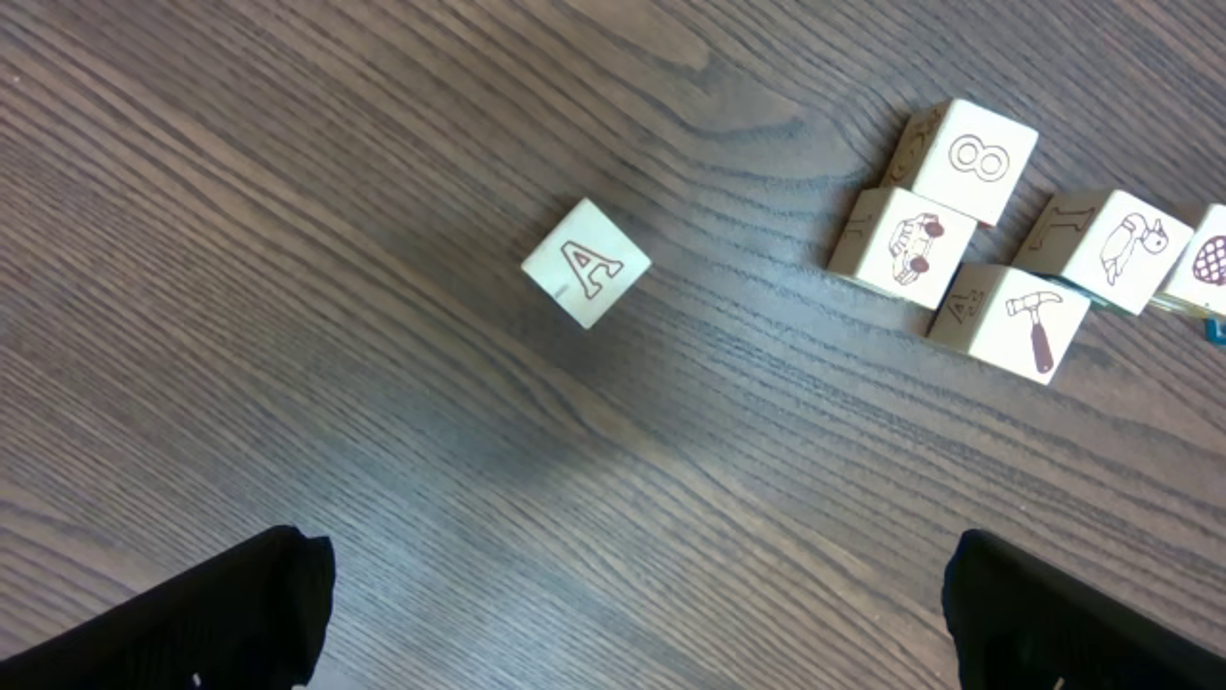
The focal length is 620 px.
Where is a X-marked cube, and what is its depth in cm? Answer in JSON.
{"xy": [585, 265], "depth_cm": 19.3}
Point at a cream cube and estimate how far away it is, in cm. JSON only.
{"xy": [1104, 242], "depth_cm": 19.3}
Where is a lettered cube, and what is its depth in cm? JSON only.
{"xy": [1194, 288], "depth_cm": 19.5}
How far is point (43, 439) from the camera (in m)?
0.235
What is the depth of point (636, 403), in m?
0.233
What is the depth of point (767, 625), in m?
0.250
